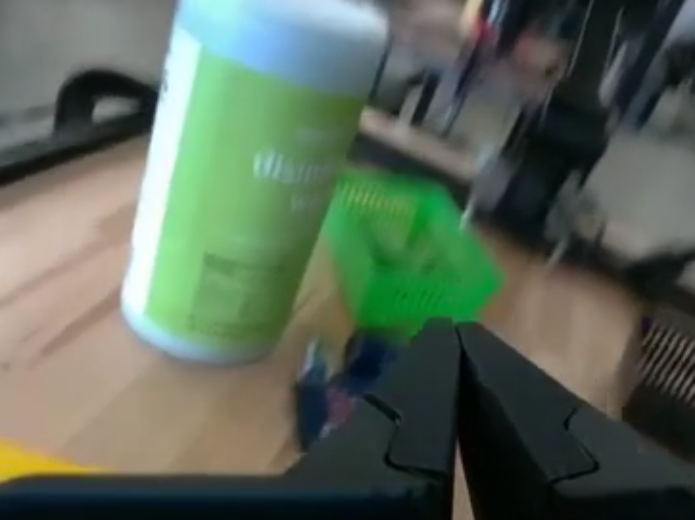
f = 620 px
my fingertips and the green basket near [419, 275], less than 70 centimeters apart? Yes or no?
Yes.
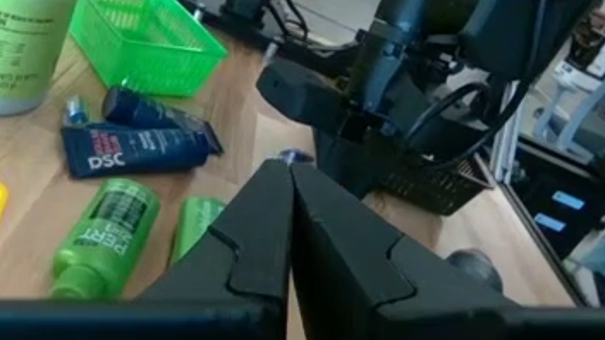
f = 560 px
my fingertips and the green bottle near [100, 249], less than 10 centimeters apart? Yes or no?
No.
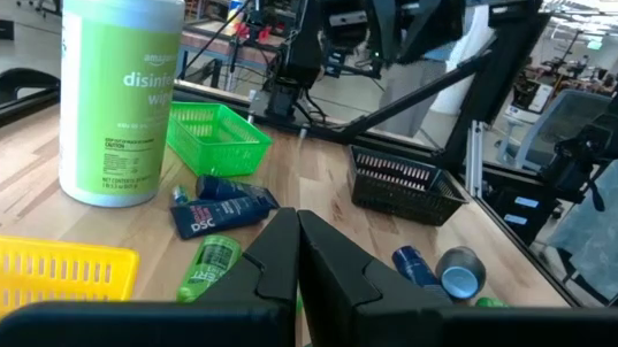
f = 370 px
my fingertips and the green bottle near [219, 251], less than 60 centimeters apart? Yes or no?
Yes.
